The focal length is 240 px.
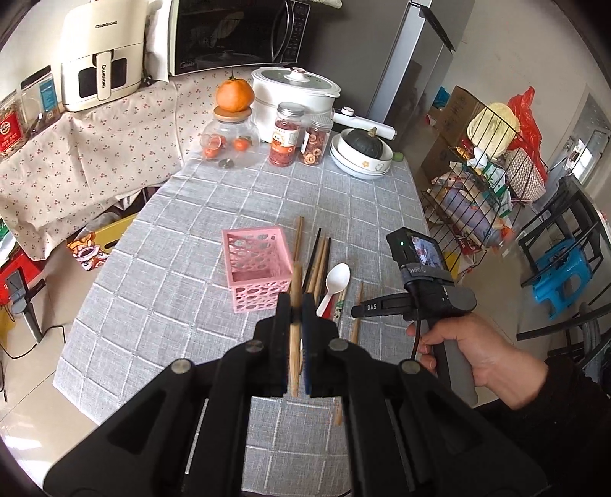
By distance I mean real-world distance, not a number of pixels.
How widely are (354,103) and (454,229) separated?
58.0cm

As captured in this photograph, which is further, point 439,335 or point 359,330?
point 359,330

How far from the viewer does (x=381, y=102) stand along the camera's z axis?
701 millimetres

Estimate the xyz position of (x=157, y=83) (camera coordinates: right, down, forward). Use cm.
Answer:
(-36.7, -42.0, 44.2)

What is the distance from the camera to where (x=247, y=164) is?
51.5cm

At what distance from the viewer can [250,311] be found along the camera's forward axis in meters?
0.317

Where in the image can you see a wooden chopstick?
(294, 359)

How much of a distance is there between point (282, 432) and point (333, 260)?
0.937ft

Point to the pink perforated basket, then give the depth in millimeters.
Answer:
(256, 264), 339 millimeters

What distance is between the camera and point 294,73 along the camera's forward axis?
0.486m

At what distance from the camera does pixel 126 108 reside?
0.395 m

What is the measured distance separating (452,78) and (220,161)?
2939mm

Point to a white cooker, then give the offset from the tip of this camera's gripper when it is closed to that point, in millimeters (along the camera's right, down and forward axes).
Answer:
(294, 92), offset (0, -365, 318)

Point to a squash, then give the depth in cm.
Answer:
(365, 143), 50.5 cm

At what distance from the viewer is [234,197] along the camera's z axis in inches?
17.52

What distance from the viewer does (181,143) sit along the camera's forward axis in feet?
1.930

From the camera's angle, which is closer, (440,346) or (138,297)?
(440,346)

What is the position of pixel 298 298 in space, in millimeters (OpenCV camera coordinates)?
(2, 30, 122)

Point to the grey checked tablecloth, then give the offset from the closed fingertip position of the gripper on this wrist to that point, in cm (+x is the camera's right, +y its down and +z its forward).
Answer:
[191,306], offset (-14.6, 5.8, 17.0)

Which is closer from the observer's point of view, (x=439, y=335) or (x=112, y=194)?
(x=439, y=335)

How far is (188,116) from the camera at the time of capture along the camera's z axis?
560mm

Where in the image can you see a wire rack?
(477, 184)

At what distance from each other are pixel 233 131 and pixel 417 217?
0.478 meters
